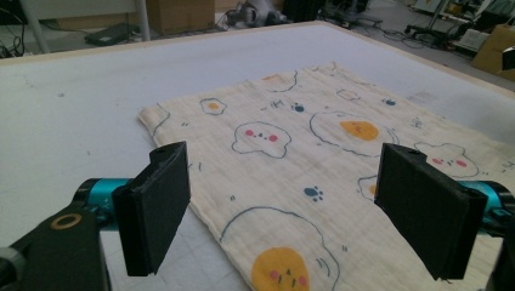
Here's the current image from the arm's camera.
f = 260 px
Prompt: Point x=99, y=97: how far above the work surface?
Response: 0.000m

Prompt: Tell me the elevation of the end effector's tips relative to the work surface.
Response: 0.074m

